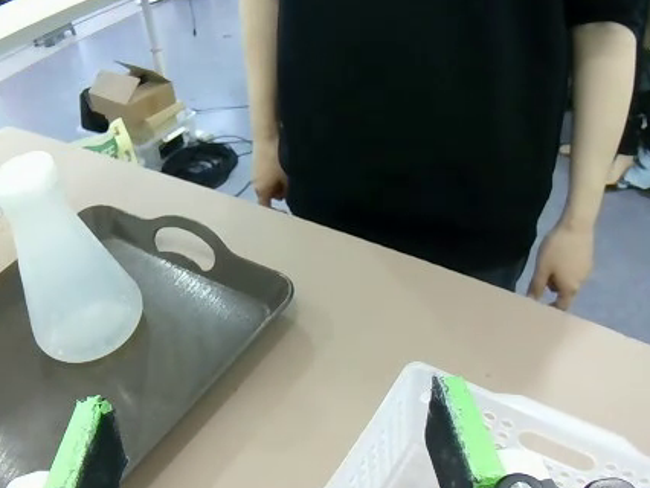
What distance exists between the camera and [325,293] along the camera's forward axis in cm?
49.1

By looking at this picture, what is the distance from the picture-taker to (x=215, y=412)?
0.403 metres

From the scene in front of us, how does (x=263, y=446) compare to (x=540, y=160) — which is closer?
(x=263, y=446)

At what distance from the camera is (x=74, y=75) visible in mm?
3433

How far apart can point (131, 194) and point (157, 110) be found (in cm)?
172.3

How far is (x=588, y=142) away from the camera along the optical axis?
53.2 centimetres

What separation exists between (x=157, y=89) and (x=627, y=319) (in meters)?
1.935

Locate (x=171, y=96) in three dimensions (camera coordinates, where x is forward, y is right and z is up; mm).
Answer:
(2245, -642, 636)

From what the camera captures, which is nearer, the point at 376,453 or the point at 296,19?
the point at 376,453

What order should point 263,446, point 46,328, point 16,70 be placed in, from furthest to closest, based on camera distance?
point 16,70 > point 46,328 > point 263,446

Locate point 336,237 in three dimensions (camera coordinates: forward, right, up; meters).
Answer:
(0.548, 0.012, 0.007)

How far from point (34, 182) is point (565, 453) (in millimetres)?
407

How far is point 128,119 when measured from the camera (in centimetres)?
214.4

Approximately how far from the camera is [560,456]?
0.329 m

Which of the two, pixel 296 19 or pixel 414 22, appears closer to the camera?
pixel 414 22

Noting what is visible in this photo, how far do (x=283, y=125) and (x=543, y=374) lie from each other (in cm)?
39.8

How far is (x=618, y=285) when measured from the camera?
156.7 cm

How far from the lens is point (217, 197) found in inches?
24.19

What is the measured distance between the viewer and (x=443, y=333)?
17.71 inches

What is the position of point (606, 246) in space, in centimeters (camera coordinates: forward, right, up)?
(169.9, 94.9, 0.3)

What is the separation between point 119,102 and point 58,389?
1921 mm

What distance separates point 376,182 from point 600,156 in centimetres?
24.7

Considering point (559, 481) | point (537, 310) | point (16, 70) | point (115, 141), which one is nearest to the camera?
point (559, 481)
